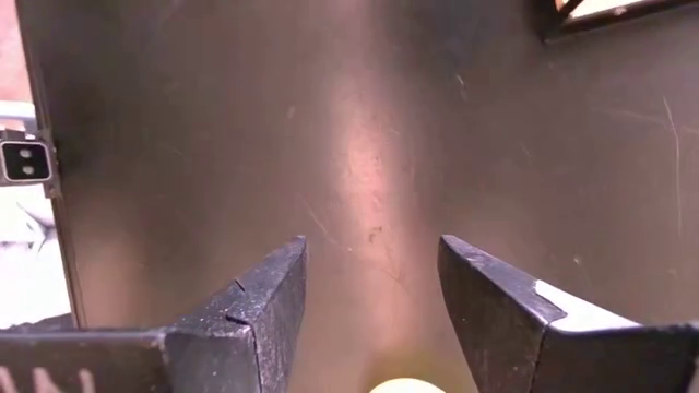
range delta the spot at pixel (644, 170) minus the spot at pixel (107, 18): -11.2 centimeters.
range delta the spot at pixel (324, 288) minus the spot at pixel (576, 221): 5.5 centimeters.
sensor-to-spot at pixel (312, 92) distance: 33.2 centimeters.
